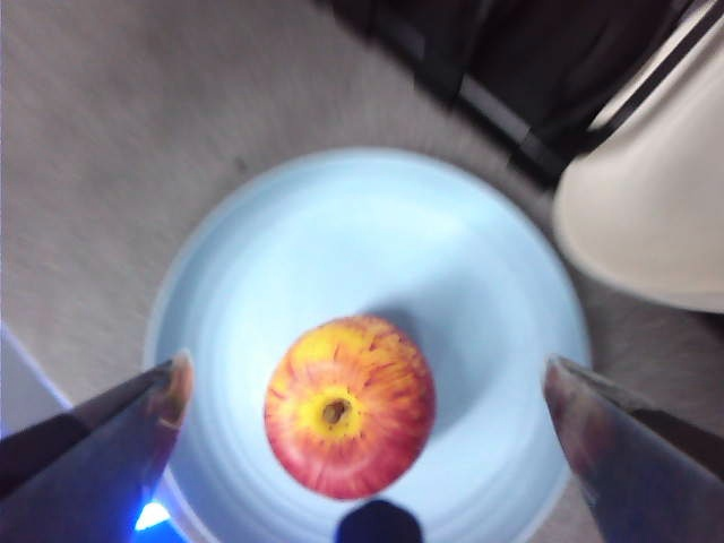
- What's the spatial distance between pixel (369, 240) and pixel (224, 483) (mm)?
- around 133 mm
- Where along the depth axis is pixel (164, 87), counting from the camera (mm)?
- around 274 mm
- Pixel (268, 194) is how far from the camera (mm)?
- around 241 mm
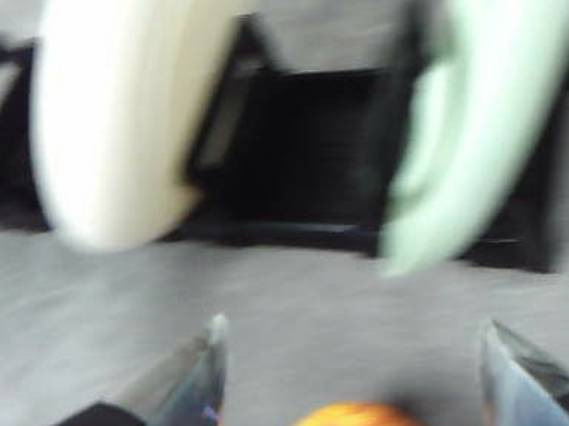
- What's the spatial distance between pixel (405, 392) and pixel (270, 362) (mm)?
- around 77 mm
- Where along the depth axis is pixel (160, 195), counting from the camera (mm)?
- around 332 mm
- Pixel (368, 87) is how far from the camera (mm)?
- around 398 mm
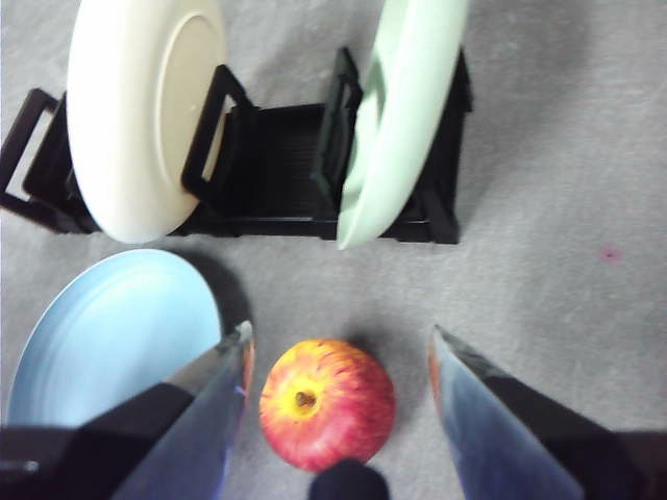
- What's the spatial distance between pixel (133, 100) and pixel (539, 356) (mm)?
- around 261 mm
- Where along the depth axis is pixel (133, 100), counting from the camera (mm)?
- around 246 mm
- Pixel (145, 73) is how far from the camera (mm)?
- around 250 mm
